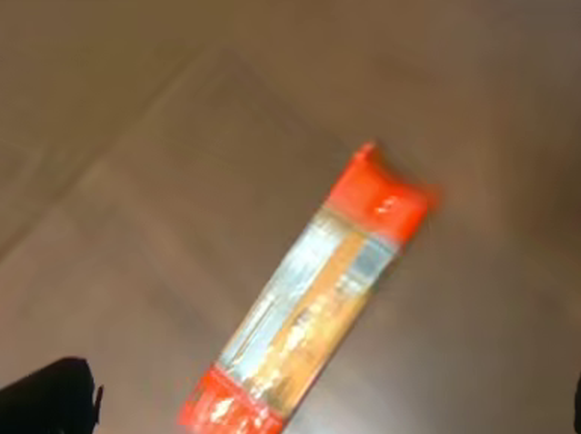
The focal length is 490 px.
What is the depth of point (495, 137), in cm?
48.6
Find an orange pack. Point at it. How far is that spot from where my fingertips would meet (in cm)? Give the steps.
Where the fingertips would meet: pixel (329, 387), depth ~ 9.5 cm
Orange pack: pixel (251, 388), depth ~ 43.3 cm
Ahead = object depth - fingertip depth = 43.3 - 9.5 = 33.8 cm
Right of the fingertips ~ -7.2 cm
Down from the fingertips ~ 12.0 cm
Straight-line distance = sqrt(ahead**2 + right**2 + down**2) = sqrt(33.8**2 + (-7.2)**2 + 12.0**2) = 36.6 cm
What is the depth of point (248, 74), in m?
0.561
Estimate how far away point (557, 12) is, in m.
0.510
